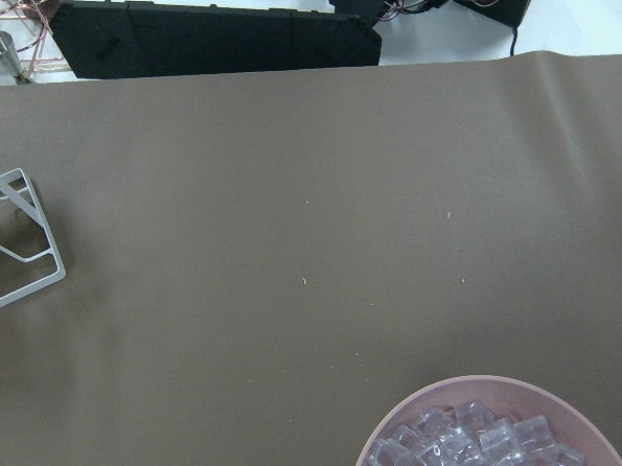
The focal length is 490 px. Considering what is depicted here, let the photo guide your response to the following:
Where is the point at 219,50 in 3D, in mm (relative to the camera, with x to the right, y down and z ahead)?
(-111, -220, 591)

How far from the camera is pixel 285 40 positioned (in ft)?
1.884

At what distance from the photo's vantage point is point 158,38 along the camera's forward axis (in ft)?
1.905

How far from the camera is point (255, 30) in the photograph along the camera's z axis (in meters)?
0.564

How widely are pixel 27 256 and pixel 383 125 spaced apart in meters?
0.391

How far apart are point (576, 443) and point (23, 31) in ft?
2.747

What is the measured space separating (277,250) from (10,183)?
0.286 m

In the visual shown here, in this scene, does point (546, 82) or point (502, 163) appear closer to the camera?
point (502, 163)

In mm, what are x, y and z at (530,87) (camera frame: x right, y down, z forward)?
(258, -172, 571)

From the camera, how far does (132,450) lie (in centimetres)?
40.8

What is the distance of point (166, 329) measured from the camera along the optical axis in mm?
450

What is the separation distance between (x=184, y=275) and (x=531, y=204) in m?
0.363

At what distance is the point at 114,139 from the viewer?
53.4cm

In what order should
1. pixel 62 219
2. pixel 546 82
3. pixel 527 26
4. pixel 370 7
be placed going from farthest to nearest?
1. pixel 527 26
2. pixel 370 7
3. pixel 546 82
4. pixel 62 219

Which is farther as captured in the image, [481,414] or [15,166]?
[15,166]

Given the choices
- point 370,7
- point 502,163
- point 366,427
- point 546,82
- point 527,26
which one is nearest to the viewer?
point 366,427

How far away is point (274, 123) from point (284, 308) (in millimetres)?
212

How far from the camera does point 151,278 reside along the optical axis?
0.470 meters

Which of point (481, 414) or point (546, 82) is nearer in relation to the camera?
point (481, 414)

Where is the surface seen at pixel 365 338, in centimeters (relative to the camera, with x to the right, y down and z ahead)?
(5.0, 9.8, 44.9)

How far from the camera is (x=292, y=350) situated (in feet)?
1.455

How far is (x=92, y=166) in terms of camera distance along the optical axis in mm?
520

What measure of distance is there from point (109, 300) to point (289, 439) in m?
0.211
